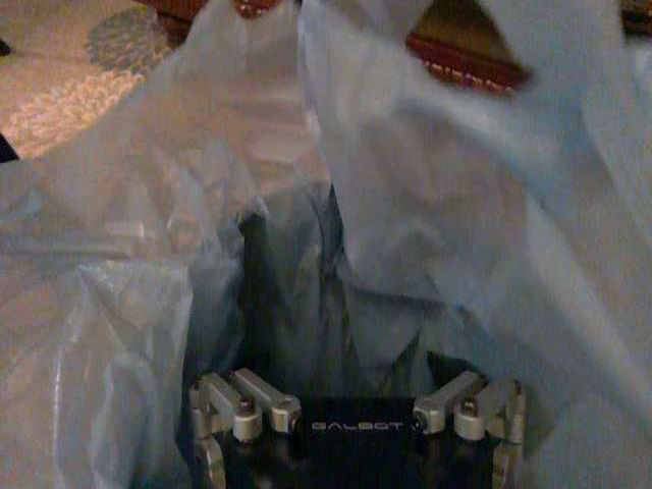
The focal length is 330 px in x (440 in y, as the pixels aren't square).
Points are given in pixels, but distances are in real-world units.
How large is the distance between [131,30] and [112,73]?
0.592 feet

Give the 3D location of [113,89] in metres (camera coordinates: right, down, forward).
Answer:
(-0.474, -0.267, 0.719)

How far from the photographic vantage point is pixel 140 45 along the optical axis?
83.1cm

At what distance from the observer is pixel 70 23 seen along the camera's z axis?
85.5cm

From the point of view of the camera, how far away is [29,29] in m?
0.817

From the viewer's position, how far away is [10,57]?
738 mm

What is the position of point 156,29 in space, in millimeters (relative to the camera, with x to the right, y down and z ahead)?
(-469, -451, 886)

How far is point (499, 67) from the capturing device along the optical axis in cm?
62.8

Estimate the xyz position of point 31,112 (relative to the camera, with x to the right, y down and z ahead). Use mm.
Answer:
(-577, -202, 634)

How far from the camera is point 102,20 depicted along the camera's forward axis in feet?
2.879

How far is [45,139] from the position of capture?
0.594m

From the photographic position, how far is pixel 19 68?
717 mm

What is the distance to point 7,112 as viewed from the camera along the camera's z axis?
61.8 centimetres
